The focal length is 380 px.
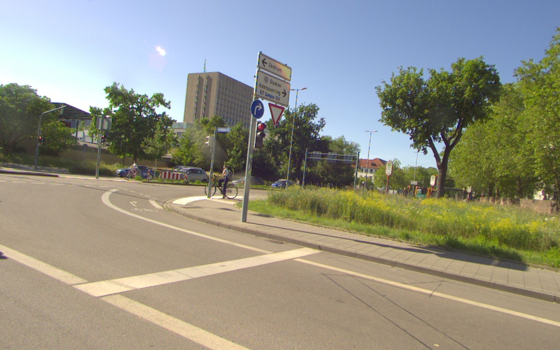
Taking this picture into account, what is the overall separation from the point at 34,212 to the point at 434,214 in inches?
514

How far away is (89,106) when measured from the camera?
167ft

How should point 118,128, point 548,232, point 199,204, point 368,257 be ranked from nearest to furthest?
point 368,257 < point 548,232 < point 199,204 < point 118,128

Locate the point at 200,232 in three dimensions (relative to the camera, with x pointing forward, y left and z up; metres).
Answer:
(10.11, 2.13, -1.49)

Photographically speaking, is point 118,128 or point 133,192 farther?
point 118,128

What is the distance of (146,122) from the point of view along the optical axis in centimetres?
5117

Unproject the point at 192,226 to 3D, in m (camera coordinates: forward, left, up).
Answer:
(10.99, 2.54, -1.45)

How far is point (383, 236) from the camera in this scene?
38.7 feet

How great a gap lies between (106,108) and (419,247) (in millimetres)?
50588

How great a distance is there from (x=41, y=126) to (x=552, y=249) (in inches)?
1714

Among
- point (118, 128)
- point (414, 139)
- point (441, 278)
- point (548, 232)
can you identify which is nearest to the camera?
point (441, 278)

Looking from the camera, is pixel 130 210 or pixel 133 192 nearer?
pixel 130 210

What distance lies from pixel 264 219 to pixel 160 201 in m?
5.65

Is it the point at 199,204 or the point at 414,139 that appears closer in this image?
the point at 199,204

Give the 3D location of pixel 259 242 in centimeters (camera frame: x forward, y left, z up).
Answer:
(963, 51, -168)

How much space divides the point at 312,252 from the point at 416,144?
60.6 feet

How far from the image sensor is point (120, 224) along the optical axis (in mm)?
9824

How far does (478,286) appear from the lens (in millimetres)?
7568

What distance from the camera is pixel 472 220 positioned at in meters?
12.0

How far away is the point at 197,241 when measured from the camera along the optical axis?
871 centimetres

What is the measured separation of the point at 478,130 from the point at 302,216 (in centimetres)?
4115

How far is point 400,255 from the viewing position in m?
9.37

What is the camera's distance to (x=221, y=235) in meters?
9.89
